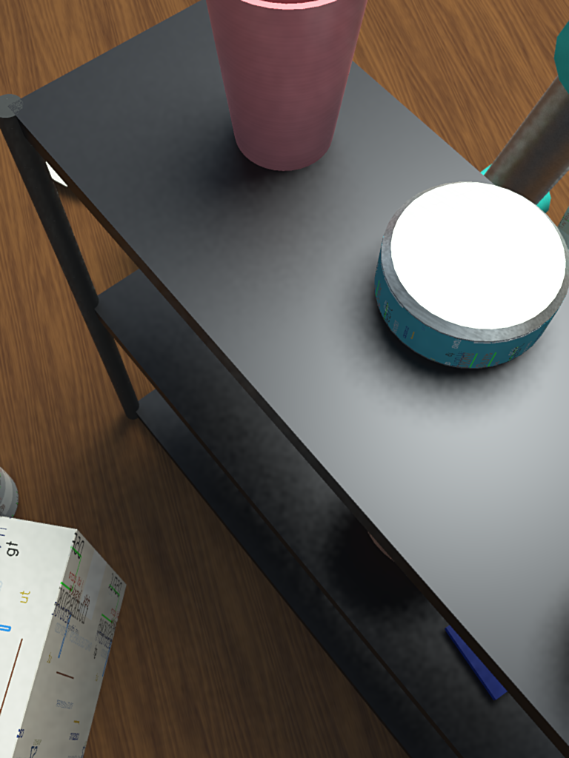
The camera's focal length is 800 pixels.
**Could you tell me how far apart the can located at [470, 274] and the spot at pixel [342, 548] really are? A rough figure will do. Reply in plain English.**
~25 cm

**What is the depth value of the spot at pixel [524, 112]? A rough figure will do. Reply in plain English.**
That's 100 cm.

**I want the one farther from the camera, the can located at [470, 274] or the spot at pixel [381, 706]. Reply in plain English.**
the spot at pixel [381, 706]

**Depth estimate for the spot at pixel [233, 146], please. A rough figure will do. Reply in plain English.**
42 cm, roughly.

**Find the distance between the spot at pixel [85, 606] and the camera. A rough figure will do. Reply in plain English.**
Estimated at 62 cm.

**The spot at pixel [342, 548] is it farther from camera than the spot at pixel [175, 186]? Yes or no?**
yes

